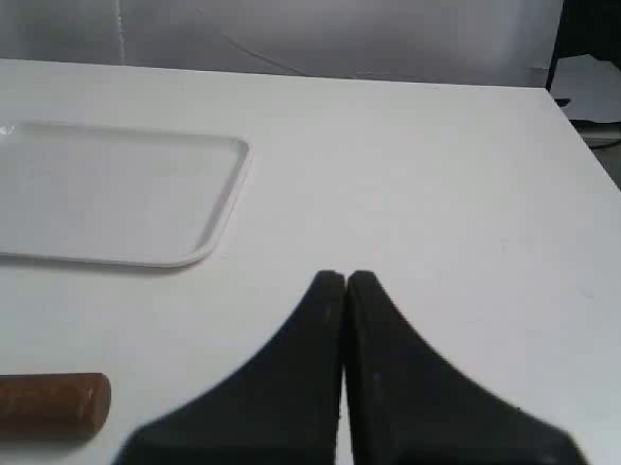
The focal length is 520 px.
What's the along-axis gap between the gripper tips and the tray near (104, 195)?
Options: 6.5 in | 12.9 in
12.9 in
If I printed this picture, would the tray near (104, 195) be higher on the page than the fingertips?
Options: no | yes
yes
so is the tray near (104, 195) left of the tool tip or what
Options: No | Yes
Yes
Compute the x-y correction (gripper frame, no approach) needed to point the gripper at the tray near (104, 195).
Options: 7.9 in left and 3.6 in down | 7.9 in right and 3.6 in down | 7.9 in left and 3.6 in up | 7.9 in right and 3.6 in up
7.9 in left and 3.6 in down
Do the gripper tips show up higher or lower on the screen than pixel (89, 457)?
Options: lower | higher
higher
